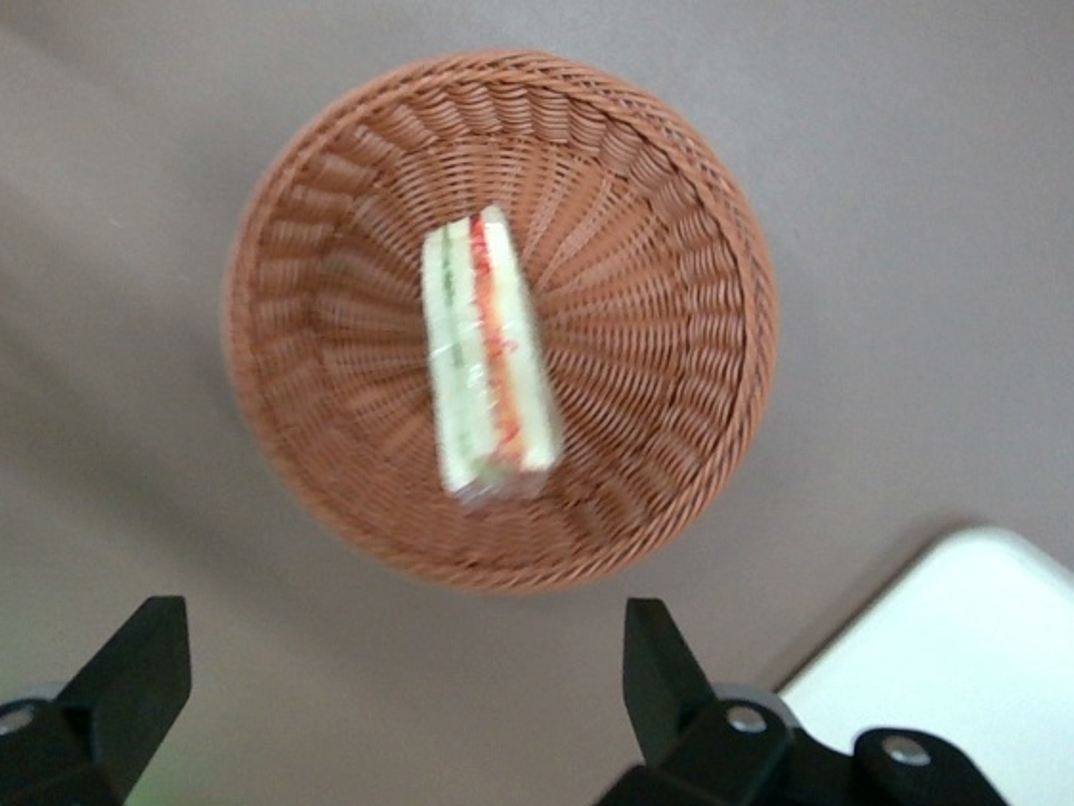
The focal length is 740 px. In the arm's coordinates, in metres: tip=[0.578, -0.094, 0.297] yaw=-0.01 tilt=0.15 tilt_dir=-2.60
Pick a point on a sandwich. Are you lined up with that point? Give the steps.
Sandwich: at (486, 358)
Spot straight below the gripper: (492, 384)
Error right in the picture ≈ -0.004 m
Error up in the picture ≈ 0.010 m
Picture right, in the arm's axes = (cos(yaw), sin(yaw)) = (cos(-0.01), sin(-0.01)) = (1.000, -0.010)
Picture up, in the arm's axes = (-sin(yaw), cos(yaw)) = (0.010, 1.000)
Move = error right × picture right + error up × picture up = -0.004 × (1.000, -0.010) + 0.010 × (0.010, 1.000) = (-0.004, 0.010) m
New position = tip + move = (0.578, -0.094) + (-0.004, 0.010) = (0.574, -0.084) m
Length of the move = √((-0.004)² + 0.010²) = 0.011 m
Lined up (within 0.02 m)? 0.011 < 0.02, so yes
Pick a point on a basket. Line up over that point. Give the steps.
Basket: at (654, 247)
Spot straight below the gripper: (492, 384)
Error right in the picture ≈ 0.082 m
Error up in the picture ≈ 0.056 m
Picture right, in the arm's axes = (cos(yaw), sin(yaw)) = (cos(-0.01), sin(-0.01)) = (1.000, -0.010)
Picture up, in the arm's axes = (-sin(yaw), cos(yaw)) = (0.010, 1.000)
Move = error right × picture right + error up × picture up = 0.082 × (1.000, -0.010) + 0.056 × (0.010, 1.000) = (0.083, 0.055) m
New position = tip + move = (0.578, -0.094) + (0.083, 0.055) = (0.661, -0.039) m
Length of the move = √(0.083² + 0.055²) = 0.100 m
Lined up to begin with (within 0.02 m)? 0.100 ≥ 0.02, so no
